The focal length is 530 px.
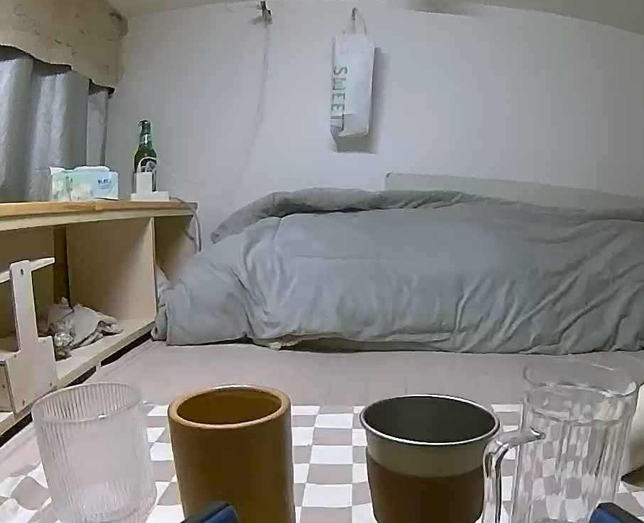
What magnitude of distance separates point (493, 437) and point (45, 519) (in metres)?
0.365

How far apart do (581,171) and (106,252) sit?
1379mm

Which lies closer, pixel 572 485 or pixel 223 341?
pixel 572 485

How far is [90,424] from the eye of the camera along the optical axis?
269mm

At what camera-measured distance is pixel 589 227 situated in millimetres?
1360

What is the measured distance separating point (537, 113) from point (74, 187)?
1.299m

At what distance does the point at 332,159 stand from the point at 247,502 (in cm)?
137.0

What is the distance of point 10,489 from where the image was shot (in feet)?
1.421

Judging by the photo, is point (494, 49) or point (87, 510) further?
point (494, 49)

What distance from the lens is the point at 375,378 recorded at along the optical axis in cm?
95.7

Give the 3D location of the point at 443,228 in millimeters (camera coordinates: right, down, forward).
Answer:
(307, -89, 1333)

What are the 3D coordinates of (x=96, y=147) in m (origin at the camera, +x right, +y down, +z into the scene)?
(-0.716, -0.389, 1.552)

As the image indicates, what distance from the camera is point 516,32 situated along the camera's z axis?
1.485 meters

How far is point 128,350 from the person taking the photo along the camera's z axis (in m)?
1.107

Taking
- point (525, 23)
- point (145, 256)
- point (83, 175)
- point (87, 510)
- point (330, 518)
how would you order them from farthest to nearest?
point (525, 23)
point (145, 256)
point (83, 175)
point (330, 518)
point (87, 510)

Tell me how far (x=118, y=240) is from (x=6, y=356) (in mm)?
633

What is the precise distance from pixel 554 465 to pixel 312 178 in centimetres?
135.7

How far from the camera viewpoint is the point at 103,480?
0.272m

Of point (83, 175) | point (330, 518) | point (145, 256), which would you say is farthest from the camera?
point (145, 256)

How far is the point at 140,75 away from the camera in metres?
1.587

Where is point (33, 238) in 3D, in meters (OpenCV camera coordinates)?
(-0.670, -0.088, 1.101)

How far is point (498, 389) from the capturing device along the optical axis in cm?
88.7
